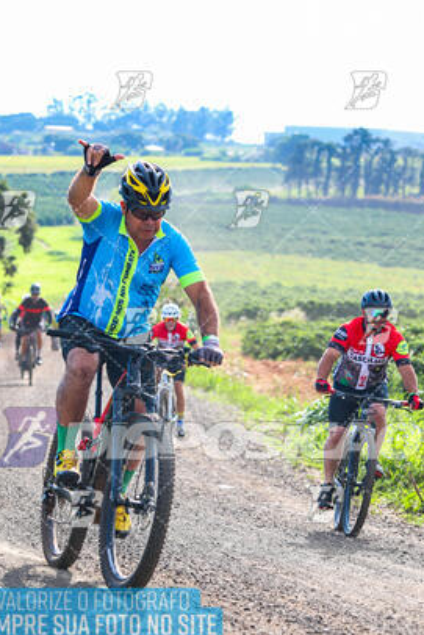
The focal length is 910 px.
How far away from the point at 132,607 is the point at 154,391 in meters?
1.29

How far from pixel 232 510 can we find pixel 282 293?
59.0m

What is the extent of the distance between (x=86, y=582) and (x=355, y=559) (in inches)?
107

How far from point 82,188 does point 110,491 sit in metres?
1.82

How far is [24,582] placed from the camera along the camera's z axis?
18.8ft

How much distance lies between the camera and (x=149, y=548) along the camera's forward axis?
201 inches

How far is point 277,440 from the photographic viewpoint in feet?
48.0

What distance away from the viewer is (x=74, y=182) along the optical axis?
5.57 metres

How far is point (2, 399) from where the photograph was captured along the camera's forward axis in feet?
64.7

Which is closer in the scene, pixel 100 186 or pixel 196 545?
pixel 196 545

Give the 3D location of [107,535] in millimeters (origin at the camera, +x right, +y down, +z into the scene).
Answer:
(-624, 1298, 5410)

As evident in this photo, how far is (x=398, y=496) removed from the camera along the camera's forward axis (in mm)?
10610

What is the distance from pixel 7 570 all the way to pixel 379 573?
2785mm

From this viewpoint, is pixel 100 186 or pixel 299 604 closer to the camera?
pixel 299 604

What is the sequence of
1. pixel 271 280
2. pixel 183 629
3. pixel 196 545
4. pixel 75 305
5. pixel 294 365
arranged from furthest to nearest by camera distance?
pixel 271 280, pixel 294 365, pixel 196 545, pixel 75 305, pixel 183 629

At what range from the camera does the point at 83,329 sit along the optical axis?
5.71 m

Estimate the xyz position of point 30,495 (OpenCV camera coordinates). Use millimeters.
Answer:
(-1955, 1915, 9848)

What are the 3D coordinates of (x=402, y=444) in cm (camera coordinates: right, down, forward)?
(246, 164, 1164)

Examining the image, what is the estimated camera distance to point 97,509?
19.3 feet

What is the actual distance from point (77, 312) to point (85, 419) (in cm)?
70

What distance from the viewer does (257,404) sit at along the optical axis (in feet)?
62.2

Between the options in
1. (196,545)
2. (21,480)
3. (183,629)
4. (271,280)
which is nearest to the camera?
(183,629)

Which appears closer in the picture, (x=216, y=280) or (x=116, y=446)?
(x=116, y=446)
